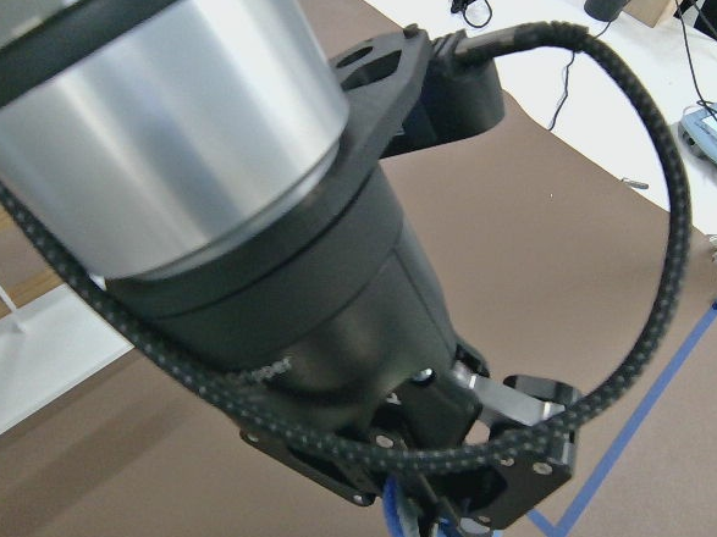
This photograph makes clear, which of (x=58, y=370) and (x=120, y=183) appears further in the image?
(x=58, y=370)

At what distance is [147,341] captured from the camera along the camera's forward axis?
0.134 m

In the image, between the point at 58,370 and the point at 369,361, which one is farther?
the point at 58,370

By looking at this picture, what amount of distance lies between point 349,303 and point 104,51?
0.246 ft

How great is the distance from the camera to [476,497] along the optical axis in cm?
19.4

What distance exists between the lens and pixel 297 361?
142 mm

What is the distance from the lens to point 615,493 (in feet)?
1.512

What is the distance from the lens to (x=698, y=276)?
61.4cm

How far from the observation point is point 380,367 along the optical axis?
15.2 centimetres

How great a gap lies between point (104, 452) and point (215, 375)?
34.2cm

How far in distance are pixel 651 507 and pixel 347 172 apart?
0.463m

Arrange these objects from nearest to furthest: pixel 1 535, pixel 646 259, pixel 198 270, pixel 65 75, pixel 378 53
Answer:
pixel 65 75 < pixel 198 270 < pixel 378 53 < pixel 1 535 < pixel 646 259

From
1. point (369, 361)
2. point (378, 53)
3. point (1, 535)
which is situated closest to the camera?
point (369, 361)

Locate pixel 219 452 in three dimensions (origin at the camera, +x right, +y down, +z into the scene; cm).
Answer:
(-10.8, 14.2, 43.6)

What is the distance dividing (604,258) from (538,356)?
0.159 meters

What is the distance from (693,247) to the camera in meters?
0.638

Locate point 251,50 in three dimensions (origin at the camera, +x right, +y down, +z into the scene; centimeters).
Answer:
(-2.1, -4.2, 11.0)

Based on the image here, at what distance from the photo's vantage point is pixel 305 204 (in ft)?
0.408

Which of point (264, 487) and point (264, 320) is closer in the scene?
point (264, 320)

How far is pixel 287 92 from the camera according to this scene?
11.7cm

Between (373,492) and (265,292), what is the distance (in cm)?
11.9

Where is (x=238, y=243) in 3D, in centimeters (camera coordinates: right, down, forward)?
(-2.6, -0.5, 12.2)

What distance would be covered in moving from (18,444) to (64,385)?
0.052m
